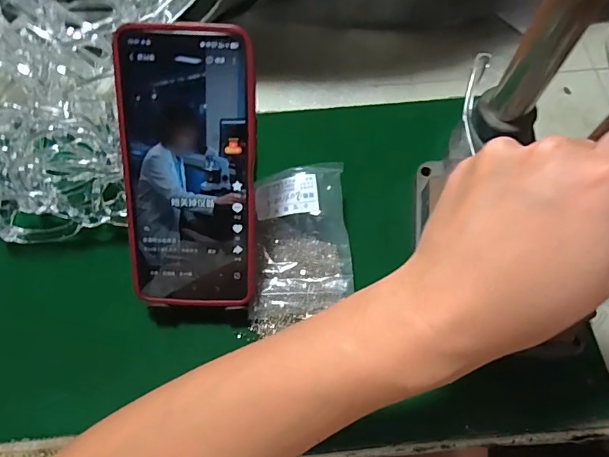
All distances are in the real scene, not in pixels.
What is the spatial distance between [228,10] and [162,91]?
0.451ft

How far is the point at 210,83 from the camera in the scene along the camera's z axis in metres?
0.269

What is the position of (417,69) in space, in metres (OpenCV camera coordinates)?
(0.103, -0.144, 0.424)

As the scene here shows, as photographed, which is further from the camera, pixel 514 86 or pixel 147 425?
pixel 514 86

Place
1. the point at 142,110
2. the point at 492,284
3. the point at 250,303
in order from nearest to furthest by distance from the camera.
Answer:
the point at 492,284, the point at 142,110, the point at 250,303

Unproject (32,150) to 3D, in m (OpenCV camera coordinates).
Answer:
(-0.195, -0.054, 0.323)

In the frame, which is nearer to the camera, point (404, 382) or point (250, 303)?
point (404, 382)

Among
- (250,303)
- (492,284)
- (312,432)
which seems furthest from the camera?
(250,303)

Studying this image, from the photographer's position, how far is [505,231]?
0.564 feet

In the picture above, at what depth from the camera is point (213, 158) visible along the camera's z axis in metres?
0.277

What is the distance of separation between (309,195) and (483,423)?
0.190m

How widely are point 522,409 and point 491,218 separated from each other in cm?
17.1

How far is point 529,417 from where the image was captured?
27.7cm

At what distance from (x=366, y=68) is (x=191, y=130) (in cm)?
22.2

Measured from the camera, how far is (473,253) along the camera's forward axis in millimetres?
177

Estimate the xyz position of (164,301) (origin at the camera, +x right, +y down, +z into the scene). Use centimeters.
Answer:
(-9.5, 5.0, 29.8)

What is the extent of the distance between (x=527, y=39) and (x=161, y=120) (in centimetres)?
23.0

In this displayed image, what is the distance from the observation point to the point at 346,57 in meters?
0.441

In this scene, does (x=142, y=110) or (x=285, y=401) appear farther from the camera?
(x=142, y=110)

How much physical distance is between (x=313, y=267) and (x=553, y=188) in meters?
0.182

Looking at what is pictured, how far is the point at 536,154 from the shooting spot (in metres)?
0.172

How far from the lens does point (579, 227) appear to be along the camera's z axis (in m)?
0.160

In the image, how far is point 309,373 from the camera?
185 millimetres
